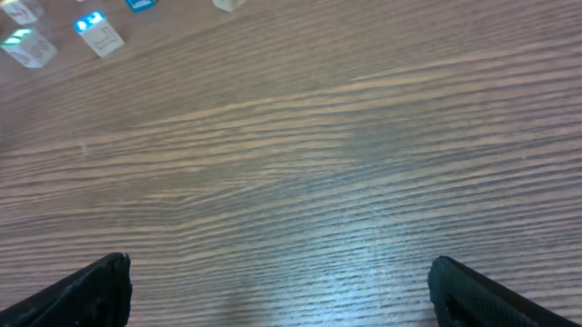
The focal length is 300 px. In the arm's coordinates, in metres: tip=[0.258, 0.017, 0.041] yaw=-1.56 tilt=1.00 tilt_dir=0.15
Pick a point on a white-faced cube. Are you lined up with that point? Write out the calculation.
White-faced cube: at (94, 27)
Where the gripper would land if it went straight down: (312, 293)
Error right in the image: about -0.205 m
Error up in the image: about 0.243 m
Image right, in the arm's axes = (cos(yaw), sin(yaw)) = (cos(-1.56), sin(-1.56)) = (0.011, -1.000)
Image up, in the arm's axes = (-sin(yaw), cos(yaw)) = (1.000, 0.011)
Move = error right * image right + error up * image up = -0.205 * (0.011, -1.000) + 0.243 * (1.000, 0.011) = (0.241, 0.208) m
Goal = tip + move = (0.258, 0.017) + (0.241, 0.208) = (0.499, 0.225) m
Distance to move = sqrt(0.241^2 + 0.208^2) = 0.318 m
Lined up (within 0.02 m)? 0.318 >= 0.02, so no
